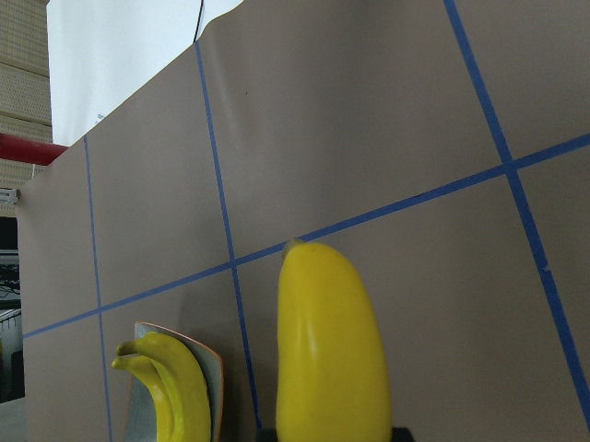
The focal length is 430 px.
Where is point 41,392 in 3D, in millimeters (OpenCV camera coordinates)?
(-613, 419, 1021)

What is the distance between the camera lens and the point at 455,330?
444 mm

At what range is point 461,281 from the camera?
0.443 metres

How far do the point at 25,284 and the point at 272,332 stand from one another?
0.861 meters

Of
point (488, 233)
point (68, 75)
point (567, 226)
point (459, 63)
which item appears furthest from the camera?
point (68, 75)

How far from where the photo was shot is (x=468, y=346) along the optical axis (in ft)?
1.427

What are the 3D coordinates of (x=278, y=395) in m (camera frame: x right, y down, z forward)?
(-0.006, 0.064, 0.154)

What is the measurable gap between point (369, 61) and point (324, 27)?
0.302ft

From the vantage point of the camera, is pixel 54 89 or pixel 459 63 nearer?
pixel 459 63

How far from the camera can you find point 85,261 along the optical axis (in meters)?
0.932

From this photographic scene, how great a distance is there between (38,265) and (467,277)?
3.438 ft

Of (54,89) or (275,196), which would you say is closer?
(275,196)

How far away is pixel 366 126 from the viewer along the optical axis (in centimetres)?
52.4

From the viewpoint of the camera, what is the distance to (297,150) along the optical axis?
0.588 meters

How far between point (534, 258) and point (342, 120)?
274mm

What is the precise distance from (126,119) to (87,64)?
0.497 meters

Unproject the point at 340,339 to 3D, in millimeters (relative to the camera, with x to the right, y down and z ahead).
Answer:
(16, 43, 153)

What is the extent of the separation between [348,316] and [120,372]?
2.599 ft

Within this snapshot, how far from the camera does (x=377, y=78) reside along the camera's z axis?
519 mm

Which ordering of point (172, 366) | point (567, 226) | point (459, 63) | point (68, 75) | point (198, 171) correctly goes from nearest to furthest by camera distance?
point (567, 226)
point (459, 63)
point (172, 366)
point (198, 171)
point (68, 75)

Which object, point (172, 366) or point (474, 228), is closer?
point (474, 228)

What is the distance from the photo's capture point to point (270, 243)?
60.7 centimetres

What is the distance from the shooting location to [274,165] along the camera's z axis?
2.007ft
